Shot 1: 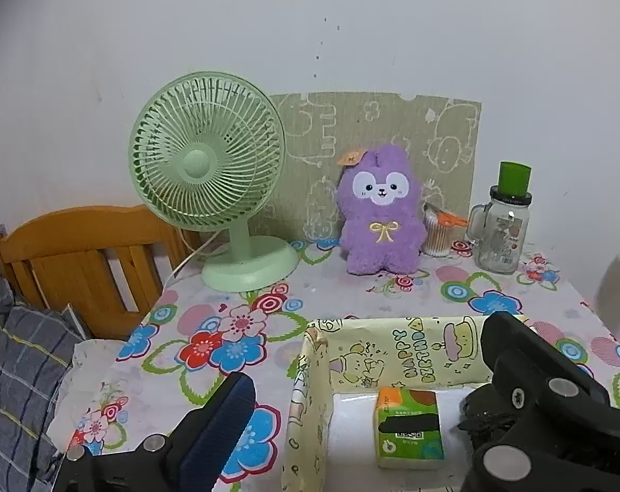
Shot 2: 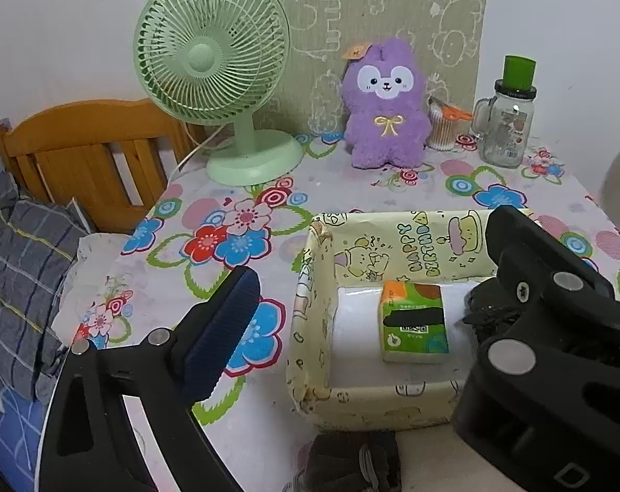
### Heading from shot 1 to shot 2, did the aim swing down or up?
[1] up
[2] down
[2] down

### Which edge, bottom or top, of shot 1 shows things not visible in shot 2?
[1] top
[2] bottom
[1] top

